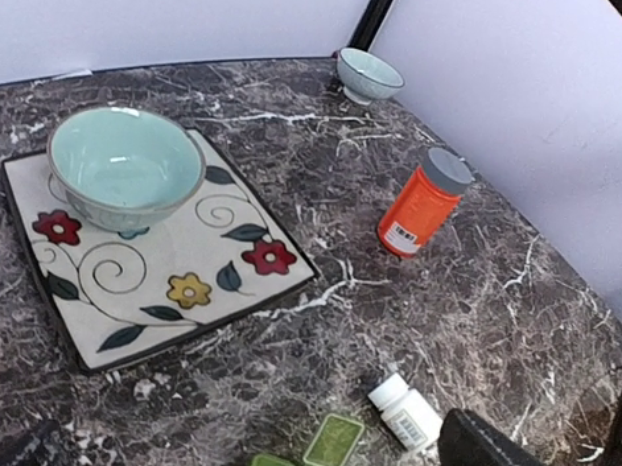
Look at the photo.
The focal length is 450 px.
For the white bottle to get to the small bowl at (126, 165), it must be dragged across the image to the left.
Vertical direction of the small bowl at (126, 165) from the white bottle in the frame: up
